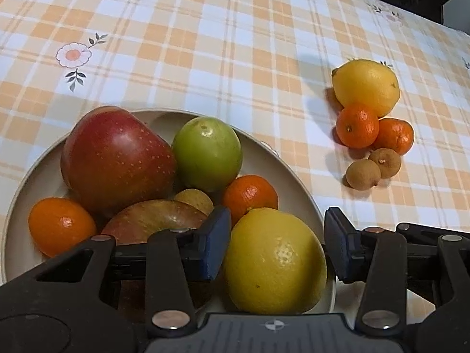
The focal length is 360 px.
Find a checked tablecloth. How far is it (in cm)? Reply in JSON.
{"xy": [187, 30], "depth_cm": 32.7}
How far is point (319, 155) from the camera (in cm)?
29.7
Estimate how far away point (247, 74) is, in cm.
32.2
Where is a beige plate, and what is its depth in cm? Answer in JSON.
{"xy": [288, 177], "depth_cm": 24.0}
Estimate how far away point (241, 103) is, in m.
0.299
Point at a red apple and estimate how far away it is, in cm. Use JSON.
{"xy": [115, 159], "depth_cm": 16.5}
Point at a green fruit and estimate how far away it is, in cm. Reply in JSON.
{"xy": [207, 153], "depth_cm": 20.4}
